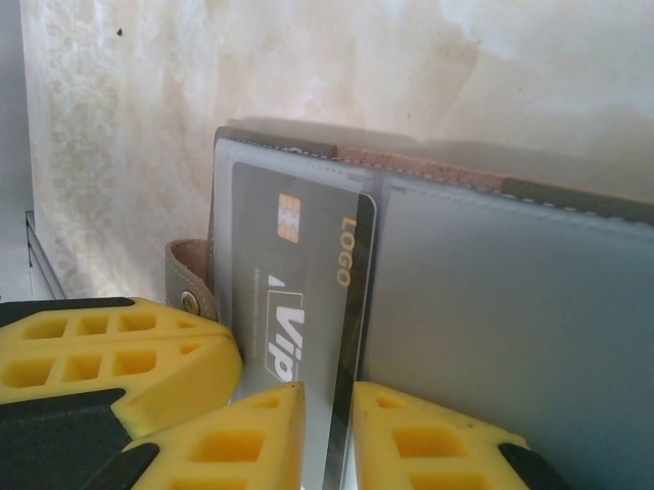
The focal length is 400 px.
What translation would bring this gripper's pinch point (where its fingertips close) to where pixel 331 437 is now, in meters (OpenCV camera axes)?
(0.000, 0.012, 0.007)

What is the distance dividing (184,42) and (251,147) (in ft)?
0.241

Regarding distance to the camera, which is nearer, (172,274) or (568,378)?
(568,378)

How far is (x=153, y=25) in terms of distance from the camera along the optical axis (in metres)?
0.170

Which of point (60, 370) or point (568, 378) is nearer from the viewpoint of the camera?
point (568, 378)

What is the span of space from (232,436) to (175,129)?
0.135 meters

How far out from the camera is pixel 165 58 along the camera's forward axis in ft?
0.545

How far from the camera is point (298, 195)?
0.326 feet

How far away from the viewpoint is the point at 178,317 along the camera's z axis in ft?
0.412

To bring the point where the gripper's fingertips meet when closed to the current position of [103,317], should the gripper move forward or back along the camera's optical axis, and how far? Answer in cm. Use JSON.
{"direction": "forward", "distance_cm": 2.8}

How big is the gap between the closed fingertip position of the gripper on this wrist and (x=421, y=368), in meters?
0.025

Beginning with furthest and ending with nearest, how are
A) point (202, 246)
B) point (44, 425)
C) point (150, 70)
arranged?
point (150, 70) → point (202, 246) → point (44, 425)

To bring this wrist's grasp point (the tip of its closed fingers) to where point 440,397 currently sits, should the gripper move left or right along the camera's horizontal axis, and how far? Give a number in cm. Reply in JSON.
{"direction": "right", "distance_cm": 2.2}

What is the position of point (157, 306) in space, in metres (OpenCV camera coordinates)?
(-0.055, 0.019, 0.131)

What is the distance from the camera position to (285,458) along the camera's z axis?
6.2 cm

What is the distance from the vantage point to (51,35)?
0.301m

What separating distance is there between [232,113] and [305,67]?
0.038m

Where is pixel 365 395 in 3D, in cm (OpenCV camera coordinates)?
(0.8, 2.9, 8.1)

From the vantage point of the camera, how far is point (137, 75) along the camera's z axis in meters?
0.190

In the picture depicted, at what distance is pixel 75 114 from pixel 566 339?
32.2 centimetres

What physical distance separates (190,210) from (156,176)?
0.036 m

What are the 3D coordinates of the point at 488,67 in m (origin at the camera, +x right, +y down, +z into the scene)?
(0.029, -0.033, 0.072)

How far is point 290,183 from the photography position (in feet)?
0.332

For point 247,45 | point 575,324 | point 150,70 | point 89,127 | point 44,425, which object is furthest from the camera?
point 89,127

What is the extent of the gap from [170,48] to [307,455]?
159mm

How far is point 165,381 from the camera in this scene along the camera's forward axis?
10.0 cm
